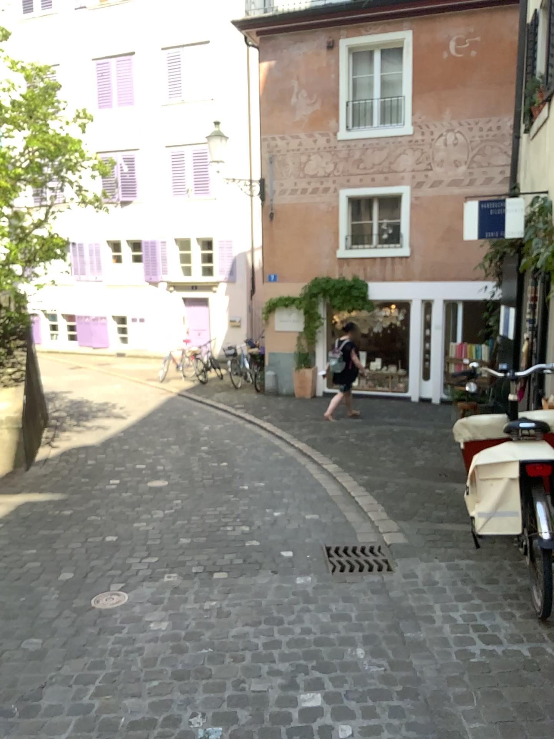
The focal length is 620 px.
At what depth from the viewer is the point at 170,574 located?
141 inches

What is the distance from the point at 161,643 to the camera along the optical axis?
280 centimetres

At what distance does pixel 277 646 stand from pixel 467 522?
6.53ft

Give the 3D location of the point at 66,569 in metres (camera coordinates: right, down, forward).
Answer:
(-1.27, 1.21, 3.71)

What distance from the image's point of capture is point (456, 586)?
329cm

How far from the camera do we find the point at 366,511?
4.71 m

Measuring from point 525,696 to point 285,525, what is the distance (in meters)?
2.27

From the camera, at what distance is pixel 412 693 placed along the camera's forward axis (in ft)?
7.74

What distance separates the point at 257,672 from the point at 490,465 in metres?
1.34

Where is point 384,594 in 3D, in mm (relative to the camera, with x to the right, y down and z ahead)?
(554, 1193, 3250)

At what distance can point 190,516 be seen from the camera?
462 centimetres

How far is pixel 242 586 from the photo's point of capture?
340 centimetres

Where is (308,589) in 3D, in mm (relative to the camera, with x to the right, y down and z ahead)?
(166, 1200, 3355)

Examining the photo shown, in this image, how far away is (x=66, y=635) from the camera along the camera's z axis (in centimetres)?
291

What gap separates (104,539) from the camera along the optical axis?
4.18m
